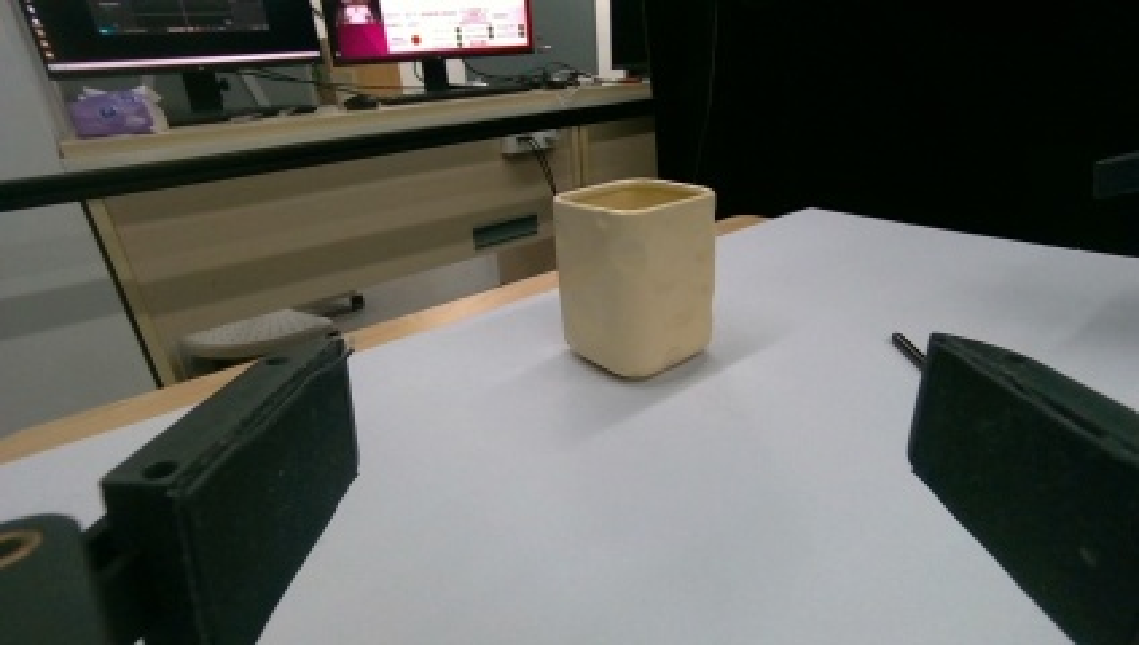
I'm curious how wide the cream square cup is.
About 9.6 centimetres.

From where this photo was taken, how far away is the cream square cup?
About 31.9 centimetres.

